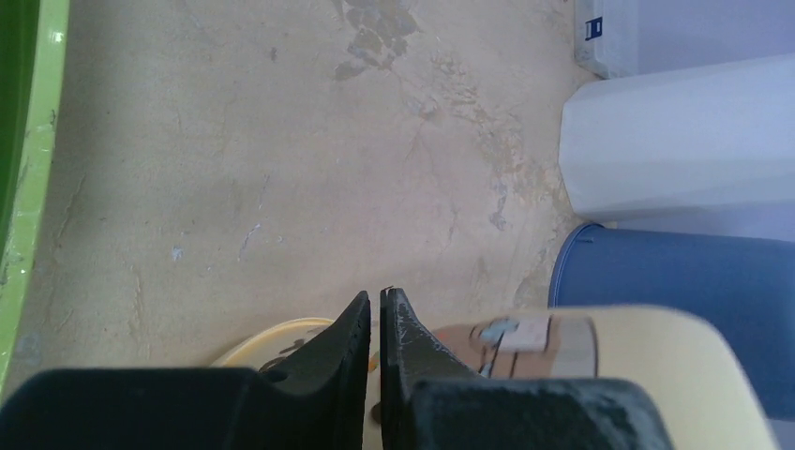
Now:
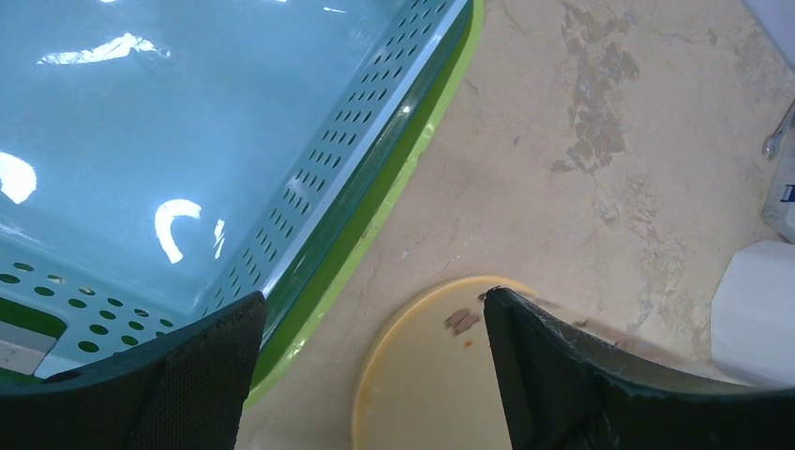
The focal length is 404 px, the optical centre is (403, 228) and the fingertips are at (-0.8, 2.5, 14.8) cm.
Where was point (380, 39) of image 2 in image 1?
out of view
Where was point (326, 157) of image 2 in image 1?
out of view
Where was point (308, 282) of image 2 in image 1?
out of view
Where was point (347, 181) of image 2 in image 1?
out of view
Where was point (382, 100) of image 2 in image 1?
out of view
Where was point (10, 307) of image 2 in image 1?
out of view
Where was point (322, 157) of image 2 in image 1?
out of view
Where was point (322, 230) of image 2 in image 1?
out of view
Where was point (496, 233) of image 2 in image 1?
[297, 178]
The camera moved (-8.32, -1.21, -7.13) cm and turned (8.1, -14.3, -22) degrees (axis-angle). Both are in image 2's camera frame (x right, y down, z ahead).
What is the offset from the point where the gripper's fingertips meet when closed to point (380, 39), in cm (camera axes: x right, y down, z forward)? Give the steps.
In image 1: out of view, so can't triangulate
Depth ≈ 31.3 cm
Right of the camera = (x − centre x) × depth / focal length = (380 − 403) × 31.3 / 404 = -1.8 cm
Down from the camera = (y − centre y) × depth / focal length = (39 − 228) × 31.3 / 404 = -14.6 cm
From the fingertips = (right, down, depth) − fingertips = (-1.8, -14.6, 31.3) − (-0.8, 2.5, 14.8) = (-1.0, -17.1, 16.5) cm
Would the fingertips close on that exact spot? no
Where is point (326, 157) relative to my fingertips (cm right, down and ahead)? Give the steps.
In image 1: out of view, so can't triangulate
Depth ≈ 24.7 cm
Right of the camera = (x − centre x) × depth / focal length = (326 − 403) × 24.7 / 404 = -4.7 cm
Down from the camera = (y − centre y) × depth / focal length = (157 − 228) × 24.7 / 404 = -4.3 cm
From the fingertips = (right, down, depth) − fingertips = (-4.7, -4.3, 24.7) − (-0.8, 2.5, 14.8) = (-3.9, -6.8, 9.9) cm
Would the fingertips close on that exact spot? no
